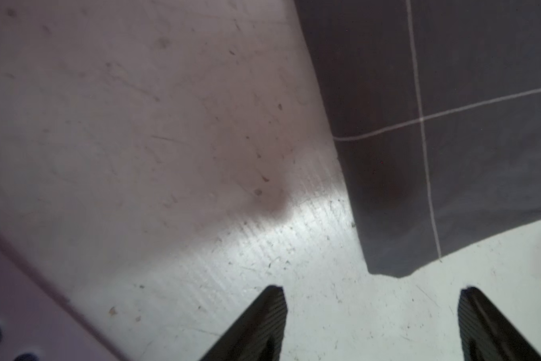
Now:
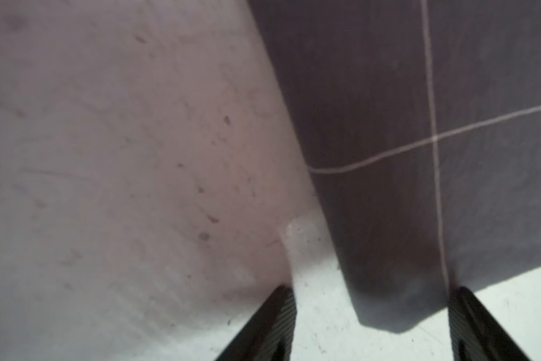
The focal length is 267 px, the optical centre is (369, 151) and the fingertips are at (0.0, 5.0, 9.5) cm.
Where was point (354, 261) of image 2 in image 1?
[364, 211]
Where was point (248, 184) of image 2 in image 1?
[290, 153]
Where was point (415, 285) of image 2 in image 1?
[411, 236]
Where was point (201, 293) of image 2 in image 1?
[252, 238]
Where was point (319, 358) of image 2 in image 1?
[336, 307]
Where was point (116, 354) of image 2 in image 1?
[188, 284]
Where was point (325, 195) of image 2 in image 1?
[344, 157]
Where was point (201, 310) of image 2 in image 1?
[250, 252]
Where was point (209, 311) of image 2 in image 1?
[256, 253]
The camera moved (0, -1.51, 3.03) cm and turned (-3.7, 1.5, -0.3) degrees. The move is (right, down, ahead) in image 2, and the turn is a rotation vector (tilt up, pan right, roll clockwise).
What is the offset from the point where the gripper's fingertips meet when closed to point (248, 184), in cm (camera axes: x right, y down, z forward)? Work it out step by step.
Match in image 1: (290, 153)
Lens distortion: small
With the camera's turn undone = (290, 153) rotated by (3.7, -1.5, 0.3) degrees = (282, 135)
Disparity in y = 135 - 184 = -49 px
Pixels from centre = 135 - 151 = -16 px
Depth = (focal length * move down - pixels from centre * move ahead) / disparity = (267 * (-1.51) - (-16) * 3.03) / (-49) = (-403.17 - (-48.48)) / (-49) = -354.69 / (-49) = 7.2 cm
Right of the camera = (x - centre x) * depth / focal length = (248 - 369) * 7.2 / 267 = -3.3 cm
Down from the camera = (y - centre y) * depth / focal length = (184 - 151) * 7.2 / 267 = 0.9 cm
From the fingertips = (right, down, depth) - fingertips = (-3.3, 0.9, 7.2) - (0.0, 5.0, 9.5) = (-3.3, -4.1, -2.3) cm
Is that point where the fingertips would close? no
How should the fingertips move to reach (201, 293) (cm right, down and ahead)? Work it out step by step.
Match in image 1: (252, 238)
Lens distortion: small
With the camera's turn undone = (252, 238) rotated by (3.7, -1.5, 0.3) degrees = (245, 220)
Disparity in y = 220 - 293 = -73 px
Pixels from centre = 220 - 151 = 69 px
Depth = (focal length * move down - pixels from centre * move ahead) / disparity = (267 * (-1.51) - 69 * 3.03) / (-73) = (-403.17 - 209.07) / (-73) = -612.24 / (-73) = 8.4 cm
Right of the camera ~ -5.3 cm
Down from the camera ~ 4.2 cm
From the fingertips = (right, down, depth) - fingertips = (-5.3, 4.2, 8.4) - (0.0, 5.0, 9.5) = (-5.3, -0.8, -1.1) cm
Is that point where the fingertips would close? no
